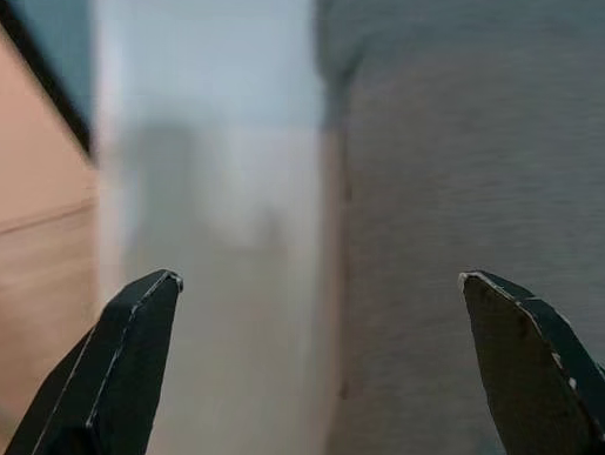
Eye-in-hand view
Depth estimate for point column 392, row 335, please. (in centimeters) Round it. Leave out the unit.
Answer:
19
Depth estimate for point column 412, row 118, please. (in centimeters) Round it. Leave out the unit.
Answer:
22
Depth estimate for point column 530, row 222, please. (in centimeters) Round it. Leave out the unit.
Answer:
18
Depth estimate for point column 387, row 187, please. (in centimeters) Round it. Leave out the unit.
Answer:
21
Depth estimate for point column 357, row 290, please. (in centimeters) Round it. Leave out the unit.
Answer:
21
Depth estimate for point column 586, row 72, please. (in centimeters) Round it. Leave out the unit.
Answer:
21
